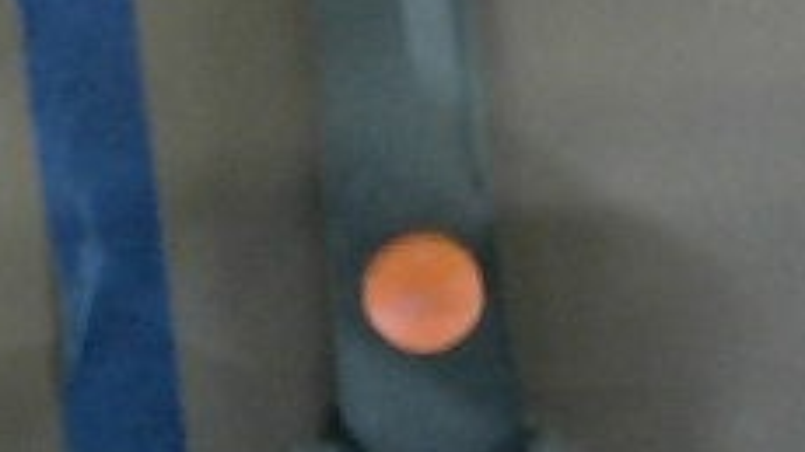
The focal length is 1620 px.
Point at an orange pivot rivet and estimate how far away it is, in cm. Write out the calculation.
Location: (418, 285)
Edge pixels: (362, 294), (484, 294)
Apparent size = 484 − 362 = 122 px
True size ≈ 1.0 cm
Distance from the camera = focal length × true size ÷ apparent size = 1620 × 1.0 ÷ 122 = 13.3 cm
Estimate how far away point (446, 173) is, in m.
0.14
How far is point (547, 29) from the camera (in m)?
0.14
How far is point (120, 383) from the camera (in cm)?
14.3
